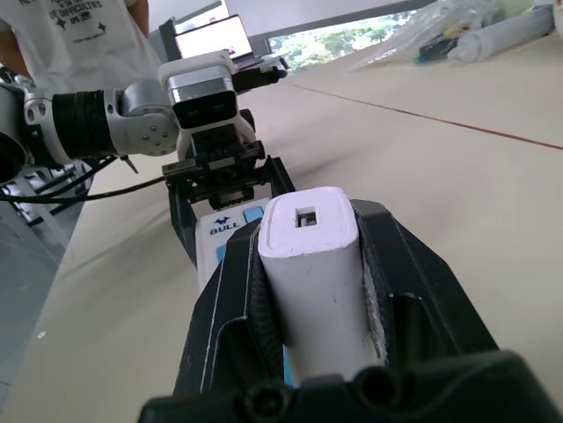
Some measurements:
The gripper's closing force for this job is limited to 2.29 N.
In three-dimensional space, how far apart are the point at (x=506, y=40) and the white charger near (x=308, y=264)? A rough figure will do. Somewhere around 0.59 m.
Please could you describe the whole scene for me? A black gripper in the foreground holds a white, rounded block with a small opening in its top, above a pale tabletop. A second robot arm reaches in from the left and grips a white item with blue parts. Behind them are a person in a white printed shirt, a laptop, a window and a clear plastic bag.
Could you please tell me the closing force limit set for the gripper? 2.29 N
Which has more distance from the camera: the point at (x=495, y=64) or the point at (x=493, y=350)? Looks like the point at (x=495, y=64).
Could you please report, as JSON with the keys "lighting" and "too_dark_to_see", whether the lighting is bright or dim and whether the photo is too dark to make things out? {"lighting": "bright", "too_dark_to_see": false}
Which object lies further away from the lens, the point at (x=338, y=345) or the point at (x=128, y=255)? The point at (x=128, y=255) is more distant.
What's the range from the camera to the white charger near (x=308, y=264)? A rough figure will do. Roughly 0.07 m.
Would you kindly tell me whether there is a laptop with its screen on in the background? Yes, there is.
